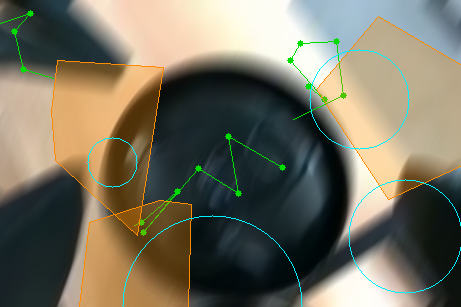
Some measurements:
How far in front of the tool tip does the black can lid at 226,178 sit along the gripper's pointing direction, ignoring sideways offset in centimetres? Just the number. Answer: 2.6
